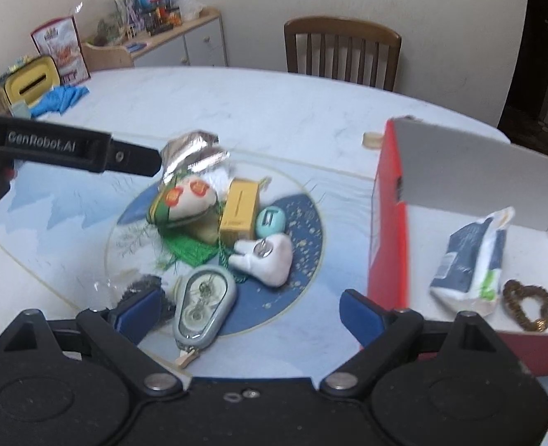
Q1. Does this frame include the grey oval case? Return JSON.
A1. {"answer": true}

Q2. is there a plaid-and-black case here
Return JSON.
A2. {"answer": false}

Q3. Which one is closer up, the point at (70, 250) or the point at (398, 348)? Return JSON.
A3. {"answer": "point at (398, 348)"}

Q4. Check whether the camera can see a blue cloth. Return JSON.
A4. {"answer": true}

Q5. Please give distance of the point at (431, 100) from the point at (146, 298). I need it in cm. Return JSON.
A5. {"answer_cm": 136.9}

